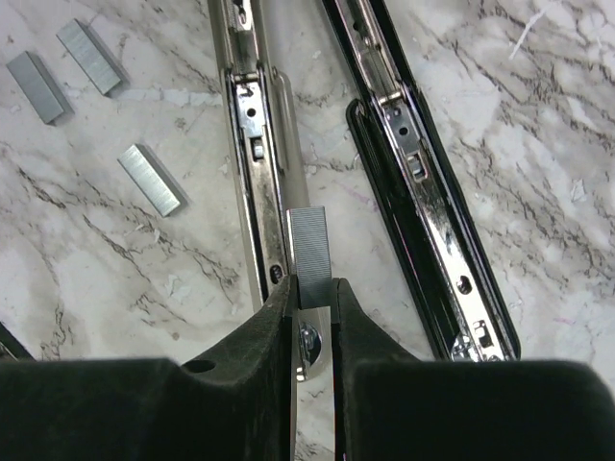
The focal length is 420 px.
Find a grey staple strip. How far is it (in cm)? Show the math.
Position in the image: (307, 218)
Edge pixels: (305, 208), (316, 306)
Size in pixels = √((316 − 305)² + (306 − 208)²) = 99 px
Real size ≈ 3.5 cm
Depth = focal length × real size ÷ size in pixels = 420 × 3.5 ÷ 99 = 14.8 cm
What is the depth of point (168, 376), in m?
0.036
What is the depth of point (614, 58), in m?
0.194
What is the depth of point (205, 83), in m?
0.203
